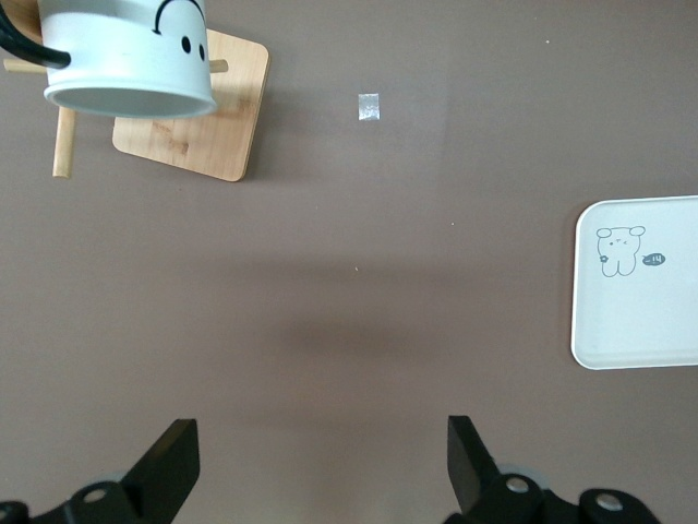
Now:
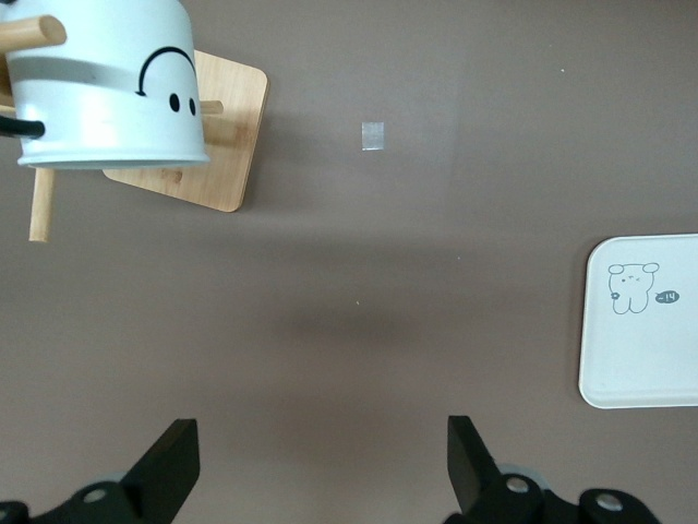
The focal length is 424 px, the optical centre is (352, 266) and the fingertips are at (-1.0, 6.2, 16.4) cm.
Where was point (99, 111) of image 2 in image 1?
[120, 43]
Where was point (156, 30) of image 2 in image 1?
out of view
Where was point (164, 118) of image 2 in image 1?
[177, 57]
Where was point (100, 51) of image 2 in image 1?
out of view
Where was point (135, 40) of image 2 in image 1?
out of view
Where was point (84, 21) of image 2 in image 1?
out of view
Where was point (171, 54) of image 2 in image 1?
[185, 1]
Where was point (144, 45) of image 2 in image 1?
out of view
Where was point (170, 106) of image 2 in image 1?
[182, 47]
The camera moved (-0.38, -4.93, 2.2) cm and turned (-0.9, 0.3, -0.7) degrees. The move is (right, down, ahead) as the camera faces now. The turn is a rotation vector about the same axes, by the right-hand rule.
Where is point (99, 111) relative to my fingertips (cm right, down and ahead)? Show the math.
Same point in image 1: (120, 43)
Lens distortion: small
Without the rotation = (120, 43) rotated by (0.9, -0.3, 0.7) degrees = (118, 31)
Shift in y = 31 - 111 = -80 px
Pixels from centre = 31 - 266 = -235 px
Depth = (focal length × move down - pixels from centre × move ahead) / shift = (424 × (-4.93) - (-235) × 2.2) / (-80) = (-2090.32 - (-517)) / (-80) = -1573.32 / (-80) = 19.7 cm
Right of the camera = (x - centre x) × depth / focal length = (99 - 352) × 19.7 / 424 = -11.8 cm
Down from the camera = (y - centre y) × depth / focal length = (111 - 266) × 19.7 / 424 = -7.2 cm
Offset = (right, down, depth) - fingertips = (-11.8, -7.2, 19.7) - (-1.0, 6.2, 16.4) = (-10.8, -13.4, 3.3) cm
Would the fingertips close on that exact spot? no
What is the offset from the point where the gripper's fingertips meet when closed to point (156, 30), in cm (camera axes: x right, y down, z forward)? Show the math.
Same point in image 1: out of view, so can't triangulate
Depth ≈ 20.2 cm
Right of the camera ≈ -9.5 cm
Down from the camera ≈ -11.4 cm
Offset = (right, down, depth) - fingertips = (-9.5, -11.4, 20.2) - (-1.0, 6.2, 16.4) = (-8.5, -17.6, 3.8) cm
Would the fingertips close on that exact spot? no
